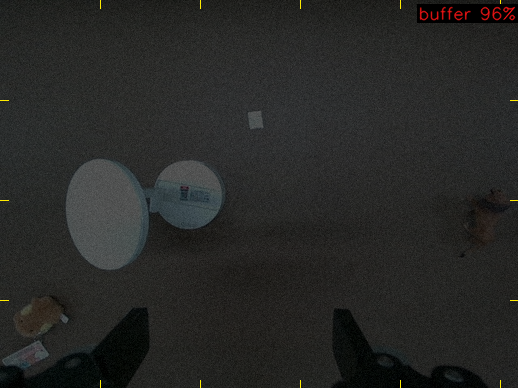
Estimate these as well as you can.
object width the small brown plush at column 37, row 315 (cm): 5.8
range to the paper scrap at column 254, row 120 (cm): 54.3
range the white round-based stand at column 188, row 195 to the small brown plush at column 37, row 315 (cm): 35.5
